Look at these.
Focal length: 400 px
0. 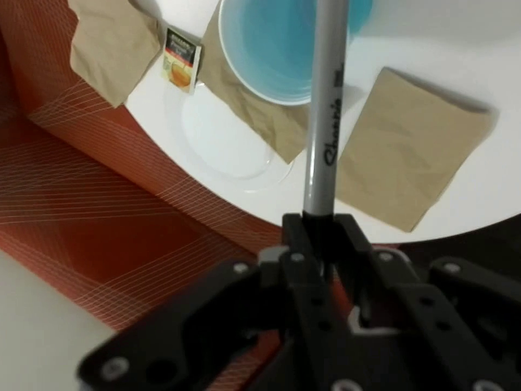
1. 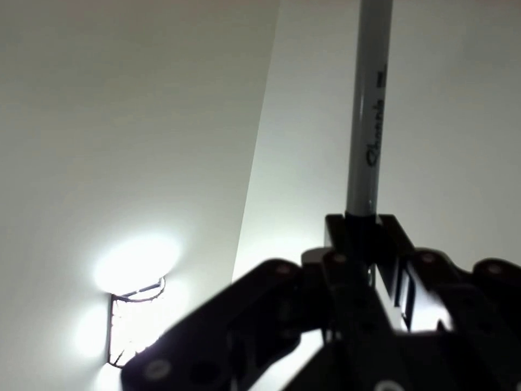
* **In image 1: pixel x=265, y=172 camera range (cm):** 167
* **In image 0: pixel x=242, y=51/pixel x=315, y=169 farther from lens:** pixel x=242, y=51
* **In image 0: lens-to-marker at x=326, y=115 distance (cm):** 15
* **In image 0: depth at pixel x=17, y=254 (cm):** 107
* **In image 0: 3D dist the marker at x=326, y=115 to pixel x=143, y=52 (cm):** 39
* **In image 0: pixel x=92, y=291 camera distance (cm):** 101
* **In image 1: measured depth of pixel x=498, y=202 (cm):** 105
